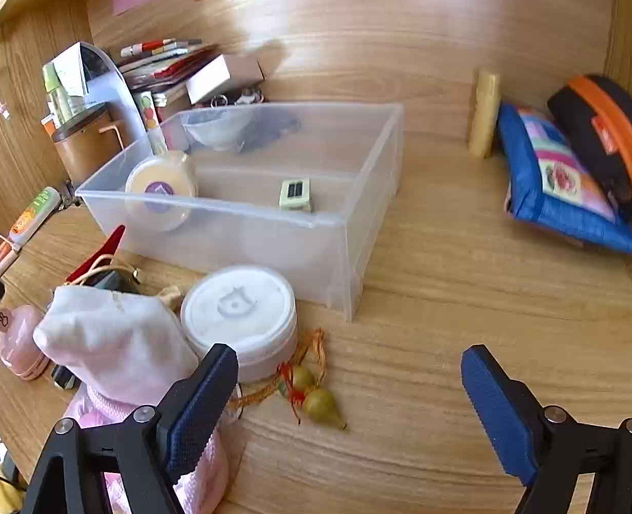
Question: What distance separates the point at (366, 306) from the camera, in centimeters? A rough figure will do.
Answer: approx. 20 centimeters

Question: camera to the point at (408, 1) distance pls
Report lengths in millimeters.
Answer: approx. 251 millimeters

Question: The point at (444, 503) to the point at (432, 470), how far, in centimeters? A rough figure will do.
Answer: approx. 2 centimeters

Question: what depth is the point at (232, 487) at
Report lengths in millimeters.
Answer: approx. 125 millimeters

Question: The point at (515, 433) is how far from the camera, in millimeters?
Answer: approx. 59 millimeters

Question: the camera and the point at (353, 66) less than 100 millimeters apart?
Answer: nope

